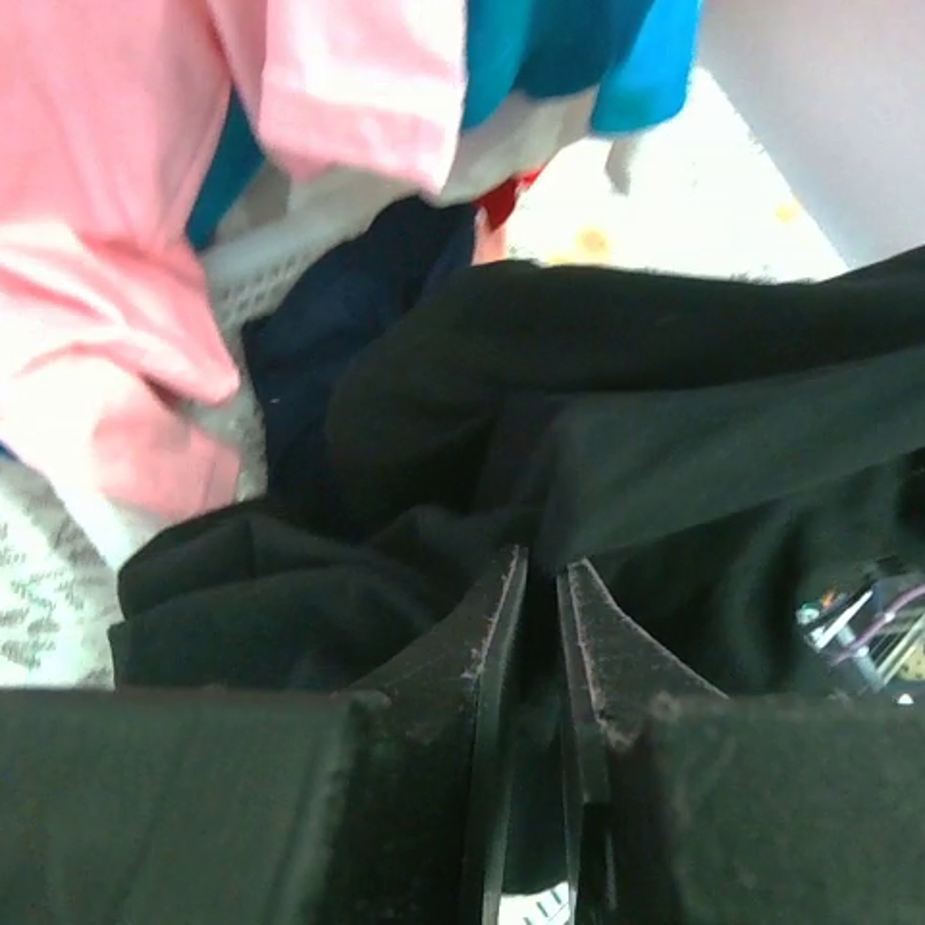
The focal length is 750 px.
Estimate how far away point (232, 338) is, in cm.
41.3
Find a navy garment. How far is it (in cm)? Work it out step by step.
Location: (367, 280)
Opposite edges: (266, 439), (418, 199)
Apparent size = √((418 - 266)² + (439 - 199)²) = 284 px
True size ≈ 17.0 cm
Depth = focal length · true size / apparent size = 750 · 17.0 / 284 = 44.9 cm
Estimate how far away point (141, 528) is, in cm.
34.1
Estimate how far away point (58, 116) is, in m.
0.288
